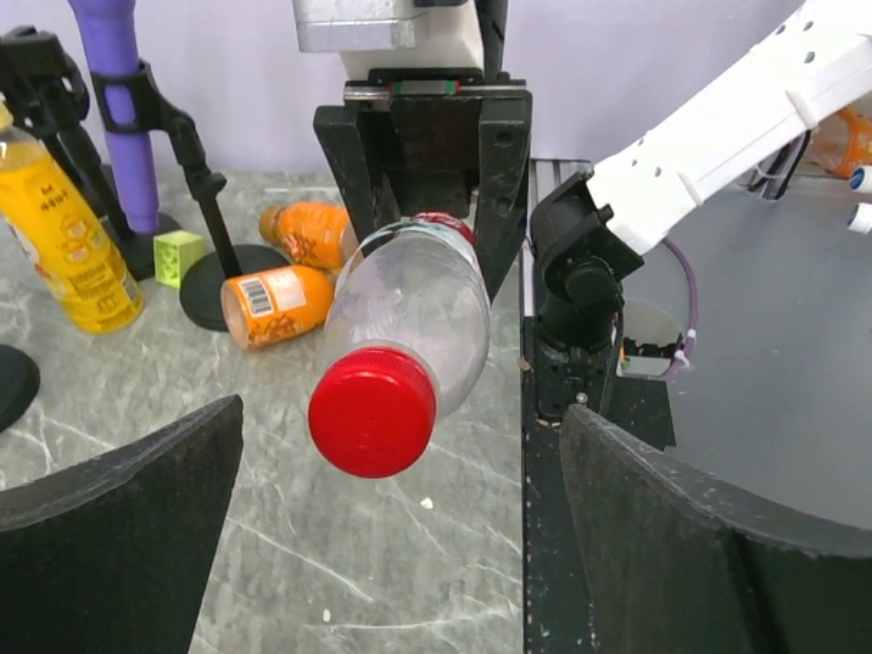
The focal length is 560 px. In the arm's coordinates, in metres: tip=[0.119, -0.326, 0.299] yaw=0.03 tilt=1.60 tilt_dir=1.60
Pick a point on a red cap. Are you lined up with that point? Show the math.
Red cap: pixel (372, 410)
Where the gripper would land, going straight down: (401, 415)
Offset right in the picture ~ -0.006 m
Offset up in the picture ~ -0.008 m
Picture right, in the arm's axes = (cos(yaw), sin(yaw)) = (cos(0.03), sin(0.03)) = (1.000, 0.030)
Picture up, in the arm's axes = (-sin(yaw), cos(yaw)) = (-0.030, 1.000)
Move = offset right * picture right + offset up * picture up = -0.006 * (1.000, 0.030) + (-0.008) * (-0.030, 1.000) = (-0.006, -0.008) m
Goal = tip + move = (0.119, -0.326) + (-0.006, -0.008) = (0.113, -0.334) m
Length of the move = sqrt((-0.006)**2 + (-0.008)**2) = 0.010 m
Lined up (within 0.02 m)? 0.010 < 0.02, so yes
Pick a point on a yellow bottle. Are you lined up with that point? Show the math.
Yellow bottle: pixel (66, 243)
Where the gripper would land, going straight down: (401, 415)
Offset right in the picture ~ -0.300 m
Offset up in the picture ~ 0.282 m
Picture right, in the arm's axes = (cos(yaw), sin(yaw)) = (cos(0.03), sin(0.03)) = (1.000, 0.030)
Picture up, in the arm's axes = (-sin(yaw), cos(yaw)) = (-0.030, 1.000)
Move = offset right * picture right + offset up * picture up = -0.300 * (1.000, 0.030) + 0.282 * (-0.030, 1.000) = (-0.308, 0.273) m
Goal = tip + move = (0.119, -0.326) + (-0.308, 0.273) = (-0.189, -0.053) m
Length of the move = sqrt((-0.308)**2 + 0.273**2) = 0.412 m
Lined up (within 0.02 m)? 0.412 >= 0.02, so no
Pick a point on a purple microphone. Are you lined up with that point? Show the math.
Purple microphone: pixel (104, 20)
Where the gripper would land, going straight down: (401, 415)
Offset right in the picture ~ -0.210 m
Offset up in the picture ~ 0.314 m
Picture right, in the arm's axes = (cos(yaw), sin(yaw)) = (cos(0.03), sin(0.03)) = (1.000, 0.030)
Picture up, in the arm's axes = (-sin(yaw), cos(yaw)) = (-0.030, 1.000)
Move = offset right * picture right + offset up * picture up = -0.210 * (1.000, 0.030) + 0.314 * (-0.030, 1.000) = (-0.219, 0.308) m
Goal = tip + move = (0.119, -0.326) + (-0.219, 0.308) = (-0.100, -0.018) m
Length of the move = sqrt((-0.219)**2 + 0.308**2) = 0.378 m
Lined up (within 0.02 m)? 0.378 >= 0.02, so no
